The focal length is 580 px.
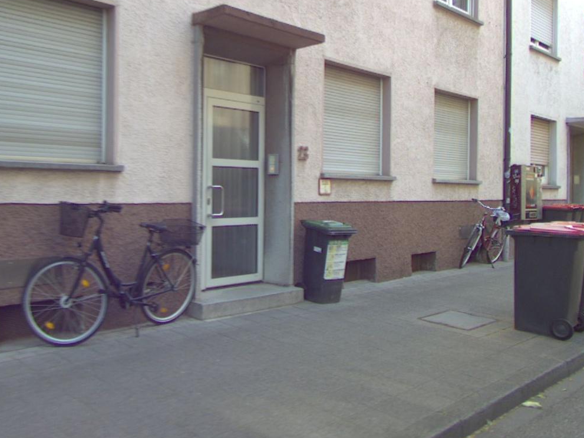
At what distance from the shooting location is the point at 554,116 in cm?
1430

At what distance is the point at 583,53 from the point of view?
15.3 meters

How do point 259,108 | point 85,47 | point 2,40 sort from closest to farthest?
point 2,40
point 85,47
point 259,108

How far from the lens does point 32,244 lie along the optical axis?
14.8 feet

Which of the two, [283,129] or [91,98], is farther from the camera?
[283,129]

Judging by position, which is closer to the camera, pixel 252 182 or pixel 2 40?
pixel 2 40

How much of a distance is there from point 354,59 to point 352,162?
1342 mm

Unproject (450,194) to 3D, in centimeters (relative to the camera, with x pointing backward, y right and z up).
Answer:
(-1027, 253, 41)

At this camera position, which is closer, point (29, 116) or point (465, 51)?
point (29, 116)

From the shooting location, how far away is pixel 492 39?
447 inches

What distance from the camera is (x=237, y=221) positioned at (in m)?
6.72

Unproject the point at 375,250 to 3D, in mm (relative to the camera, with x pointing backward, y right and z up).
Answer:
(-8542, 1110, -412)

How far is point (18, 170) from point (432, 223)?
6.96 m

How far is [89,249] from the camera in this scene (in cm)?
466

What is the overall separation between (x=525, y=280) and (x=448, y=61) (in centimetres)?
472

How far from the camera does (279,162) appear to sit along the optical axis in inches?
274

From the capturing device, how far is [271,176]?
7043 mm

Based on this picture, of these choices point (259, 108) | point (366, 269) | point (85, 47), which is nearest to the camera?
point (85, 47)

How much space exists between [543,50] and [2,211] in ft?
40.0

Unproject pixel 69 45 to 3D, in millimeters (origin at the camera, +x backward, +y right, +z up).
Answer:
(-4863, -1955, 1475)

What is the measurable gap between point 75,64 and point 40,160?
0.97 meters

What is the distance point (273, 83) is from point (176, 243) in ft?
8.34

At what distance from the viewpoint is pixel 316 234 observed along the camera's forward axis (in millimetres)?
7032
